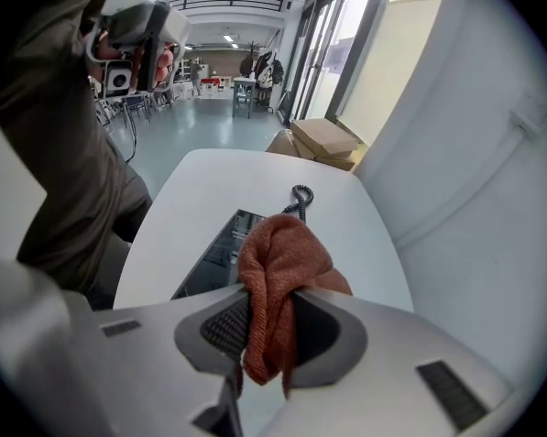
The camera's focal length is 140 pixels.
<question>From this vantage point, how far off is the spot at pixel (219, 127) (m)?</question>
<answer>2.00 meters</answer>
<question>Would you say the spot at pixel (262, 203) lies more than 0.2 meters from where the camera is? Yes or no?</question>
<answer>yes</answer>
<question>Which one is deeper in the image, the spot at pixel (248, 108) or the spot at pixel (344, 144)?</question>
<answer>the spot at pixel (248, 108)</answer>
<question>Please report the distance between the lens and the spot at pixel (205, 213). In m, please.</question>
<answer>0.25 meters</answer>
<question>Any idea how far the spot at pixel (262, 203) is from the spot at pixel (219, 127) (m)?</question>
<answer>2.46 meters</answer>
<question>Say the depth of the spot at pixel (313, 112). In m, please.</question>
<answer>1.45 meters</answer>
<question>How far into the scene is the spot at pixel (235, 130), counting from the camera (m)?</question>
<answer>2.01 meters</answer>
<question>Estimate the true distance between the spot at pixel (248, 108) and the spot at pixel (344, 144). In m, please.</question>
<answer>2.75 meters</answer>
